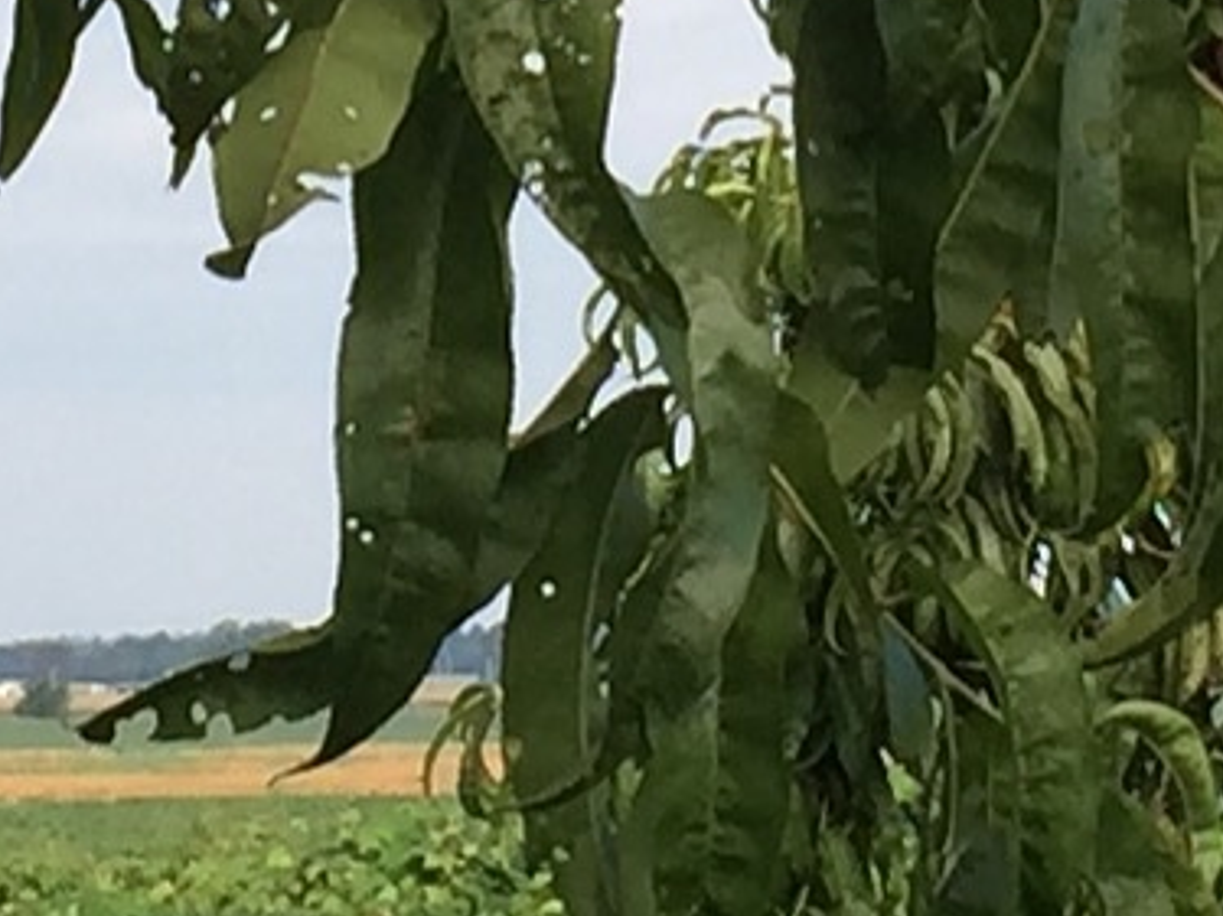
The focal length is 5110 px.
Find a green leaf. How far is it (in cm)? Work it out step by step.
Position in the image: (389, 448)
Edge pixels: (311, 761), (468, 109)
Span in the image = sqrt((468 - 311)**2 + (761 - 109)**2) = 671 px
True span ~ 13.9 cm
Depth = focal length * true span / span in the image = 5110 * 13.9 / 671 = 105.9 cm
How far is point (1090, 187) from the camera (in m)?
1.119
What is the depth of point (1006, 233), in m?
1.149
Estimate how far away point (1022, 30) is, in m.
1.161
